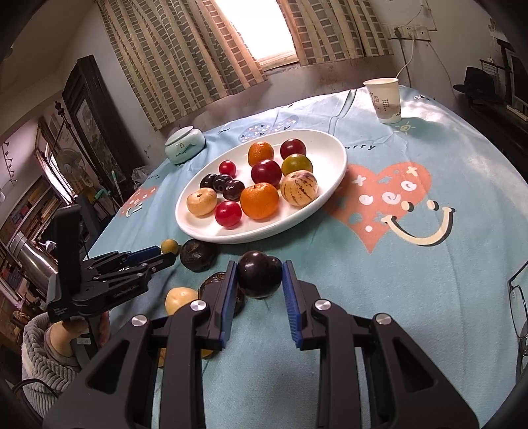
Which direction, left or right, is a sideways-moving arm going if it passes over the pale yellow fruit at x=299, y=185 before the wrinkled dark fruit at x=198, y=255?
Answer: left
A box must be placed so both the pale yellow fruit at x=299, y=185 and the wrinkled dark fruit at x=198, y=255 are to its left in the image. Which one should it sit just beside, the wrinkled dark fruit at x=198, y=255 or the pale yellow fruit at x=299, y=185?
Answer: the pale yellow fruit
